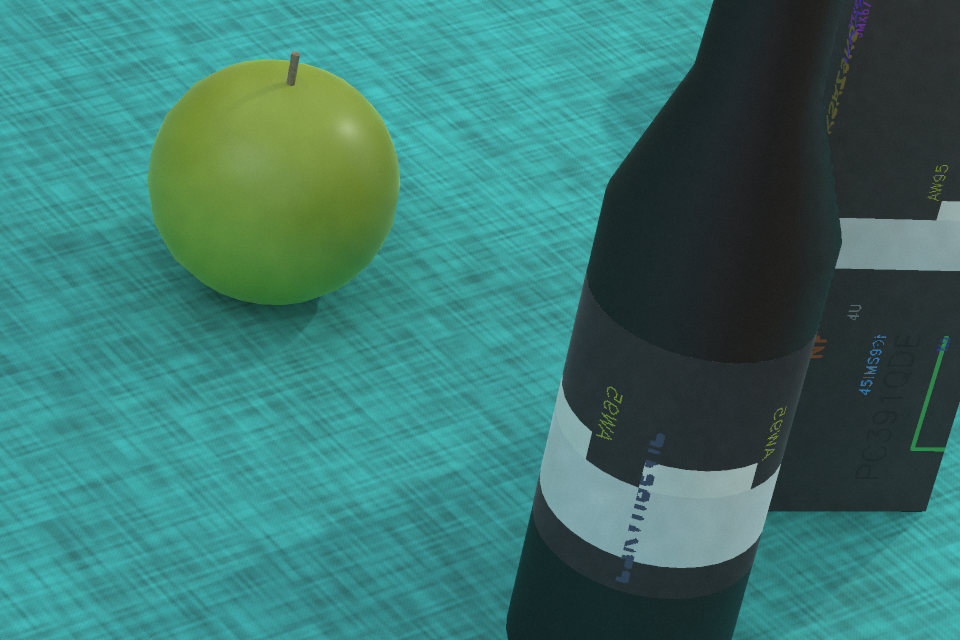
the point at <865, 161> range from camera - 950 mm
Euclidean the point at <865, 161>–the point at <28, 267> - 260 mm
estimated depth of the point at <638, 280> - 865 mm
